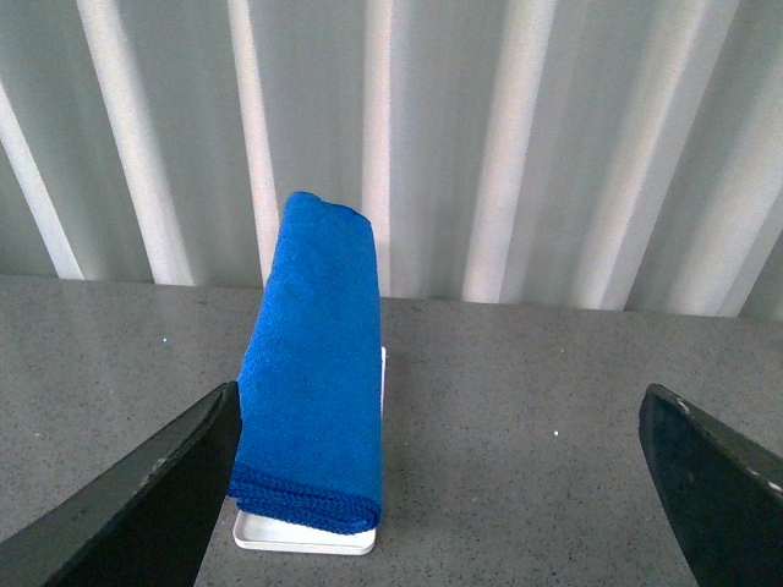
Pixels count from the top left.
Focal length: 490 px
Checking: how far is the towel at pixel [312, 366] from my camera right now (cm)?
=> 33.4 cm.
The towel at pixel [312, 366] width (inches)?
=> 4.1 in.
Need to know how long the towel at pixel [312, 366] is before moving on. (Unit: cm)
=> 33.1 cm.
